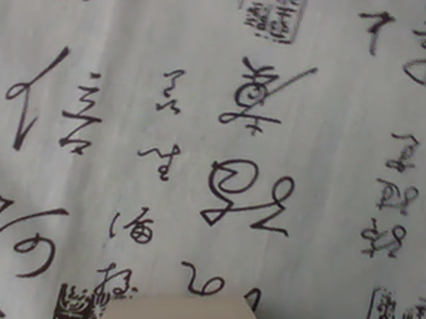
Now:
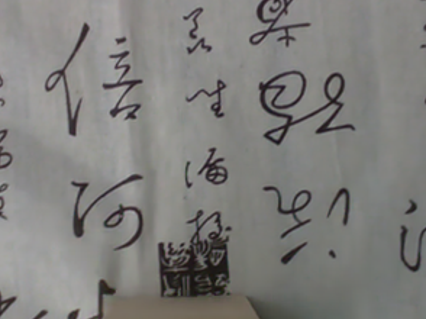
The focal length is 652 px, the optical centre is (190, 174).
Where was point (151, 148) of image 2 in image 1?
[87, 188]
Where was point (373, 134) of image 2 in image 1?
[302, 246]
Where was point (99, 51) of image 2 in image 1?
[70, 78]
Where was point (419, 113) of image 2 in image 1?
[351, 242]
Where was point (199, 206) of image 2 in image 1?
[113, 259]
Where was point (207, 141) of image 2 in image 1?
[144, 199]
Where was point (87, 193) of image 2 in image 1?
[9, 211]
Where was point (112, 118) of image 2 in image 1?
[59, 146]
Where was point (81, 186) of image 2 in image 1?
[6, 202]
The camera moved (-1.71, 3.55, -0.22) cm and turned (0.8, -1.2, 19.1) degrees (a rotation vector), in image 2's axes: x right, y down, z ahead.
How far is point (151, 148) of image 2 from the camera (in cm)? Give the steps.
Match in image 1: (87, 188)
Lens distortion: small
Without the rotation = (87, 188) rotated by (-0.8, 1.2, -19.1) degrees = (112, 228)
Shift in y = 228 - 148 = 80 px
Pixels from centre = 228 - 174 = 54 px
Depth = (focal length * move down - pixels from centre * move ahead) / shift = (652 * 3.55 - 54 * (-0.22)) / 80 = (2314.6 - (-11.88)) / 80 = 2326.48 / 80 = 29.1 cm
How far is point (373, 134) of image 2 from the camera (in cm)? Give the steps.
Match in image 1: (302, 246)
Lens distortion: small
Without the rotation = (302, 246) rotated by (-0.8, 1.2, -19.1) degrees = (335, 212)
Shift in y = 212 - 134 = 78 px
Pixels from centre = 212 - 174 = 38 px
Depth = (focal length * move down - pixels from centre * move ahead) / shift = (652 * 3.55 - 38 * (-0.22)) / 78 = (2314.6 - (-8.36)) / 78 = 2322.96 / 78 = 29.8 cm
